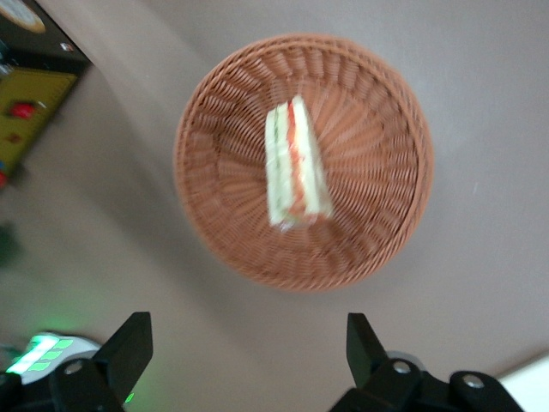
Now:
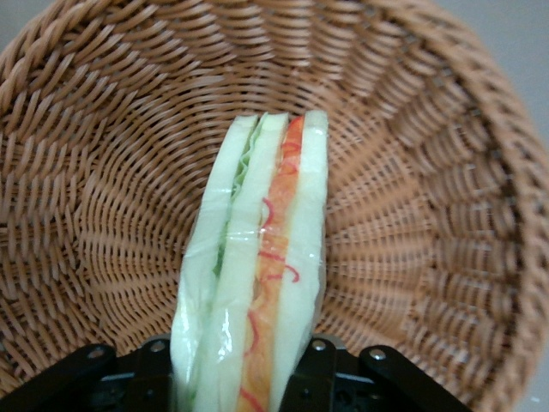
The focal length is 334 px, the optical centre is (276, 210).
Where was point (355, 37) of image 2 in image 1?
[305, 57]
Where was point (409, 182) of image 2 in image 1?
[357, 106]
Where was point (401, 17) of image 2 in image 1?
[317, 45]
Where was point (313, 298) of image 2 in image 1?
[317, 159]
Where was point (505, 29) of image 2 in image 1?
[377, 14]
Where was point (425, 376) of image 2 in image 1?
on the gripper
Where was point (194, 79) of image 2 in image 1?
[246, 100]
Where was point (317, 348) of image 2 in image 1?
on the gripper
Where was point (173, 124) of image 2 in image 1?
[245, 123]
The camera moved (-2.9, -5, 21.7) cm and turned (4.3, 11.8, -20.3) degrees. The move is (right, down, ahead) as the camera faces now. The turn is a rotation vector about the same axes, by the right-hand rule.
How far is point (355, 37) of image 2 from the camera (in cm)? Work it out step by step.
Match in image 1: (305, 57)
Lens distortion: small
With the camera's turn undone = (305, 57) rotated by (-4.3, -11.8, 20.3) degrees = (283, 94)
Disparity in x = 283 - 355 = -72 px
Pixels from centre = 283 - 276 = 7 px
Depth = (focal length * move right - pixels from centre * move ahead) / disparity = (334 * (-2.9) - 7 * 21.7) / (-72) = (-968.6 - 151.9) / (-72) = -1120.5 / (-72) = 15.6 cm
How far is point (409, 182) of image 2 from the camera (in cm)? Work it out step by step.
Match in image 1: (357, 106)
Lens distortion: small
With the camera's turn undone = (357, 106) rotated by (-4.3, -11.8, 20.3) degrees = (312, 157)
Disparity in x = 312 - 409 = -97 px
Pixels from centre = 312 - 276 = 36 px
Depth = (focal length * move right - pixels from centre * move ahead) / disparity = (334 * (-2.9) - 36 * 21.7) / (-97) = (-968.6 - 781.2) / (-97) = -1749.8 / (-97) = 18.0 cm
